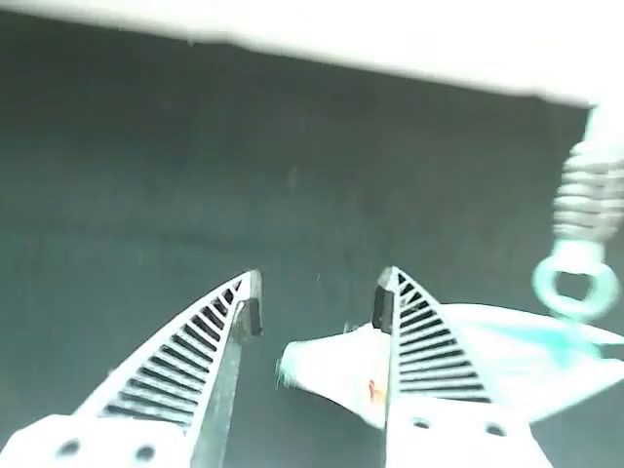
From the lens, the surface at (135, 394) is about 3.5 in away.
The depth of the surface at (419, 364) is 4.0 in.
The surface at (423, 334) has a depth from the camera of 4.3 in.
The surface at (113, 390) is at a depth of 3.5 in.
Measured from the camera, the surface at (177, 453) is 2.9 in away.
